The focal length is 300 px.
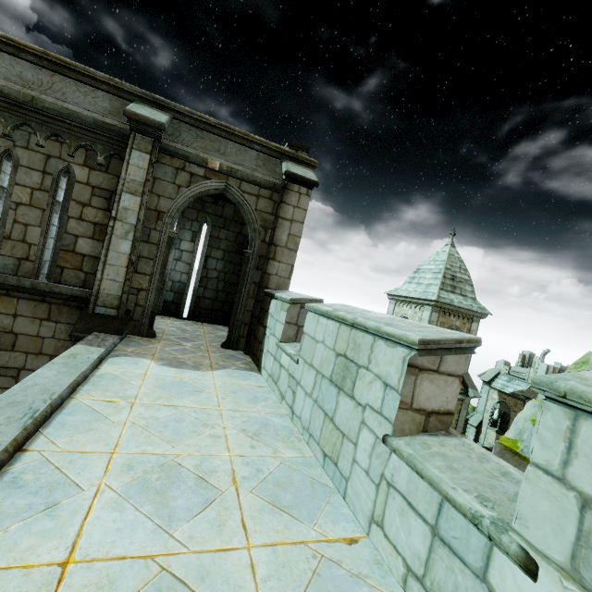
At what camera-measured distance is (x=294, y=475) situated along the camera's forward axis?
9.71ft

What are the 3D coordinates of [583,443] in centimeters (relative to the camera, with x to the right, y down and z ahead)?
(127, 65, 131)

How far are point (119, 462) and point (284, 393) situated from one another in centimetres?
249

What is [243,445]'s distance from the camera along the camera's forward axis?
3.30m

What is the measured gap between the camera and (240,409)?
4.19 m

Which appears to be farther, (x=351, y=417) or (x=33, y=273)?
(x=33, y=273)

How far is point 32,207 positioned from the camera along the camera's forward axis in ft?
20.0

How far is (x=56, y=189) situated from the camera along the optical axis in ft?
20.4

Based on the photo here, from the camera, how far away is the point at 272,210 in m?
7.52

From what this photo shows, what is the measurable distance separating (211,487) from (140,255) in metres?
5.54

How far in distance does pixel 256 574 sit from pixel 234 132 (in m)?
7.75

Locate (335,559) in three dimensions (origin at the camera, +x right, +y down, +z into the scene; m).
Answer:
(0.28, 1.88, 2.12)

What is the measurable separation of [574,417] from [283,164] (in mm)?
7188

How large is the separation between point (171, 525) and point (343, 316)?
7.84 feet

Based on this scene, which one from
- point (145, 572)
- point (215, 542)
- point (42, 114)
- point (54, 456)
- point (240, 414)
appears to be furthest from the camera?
point (42, 114)

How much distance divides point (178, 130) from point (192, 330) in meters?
5.17

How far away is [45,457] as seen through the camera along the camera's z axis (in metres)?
2.45

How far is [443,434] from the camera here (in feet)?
8.13

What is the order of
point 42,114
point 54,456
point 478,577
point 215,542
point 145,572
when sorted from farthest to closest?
point 42,114
point 54,456
point 215,542
point 145,572
point 478,577

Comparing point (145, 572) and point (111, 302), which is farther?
point (111, 302)

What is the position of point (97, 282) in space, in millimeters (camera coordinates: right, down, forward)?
(-4158, -281, 6203)

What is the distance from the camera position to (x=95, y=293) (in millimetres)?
6211

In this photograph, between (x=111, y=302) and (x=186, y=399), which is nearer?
(x=186, y=399)
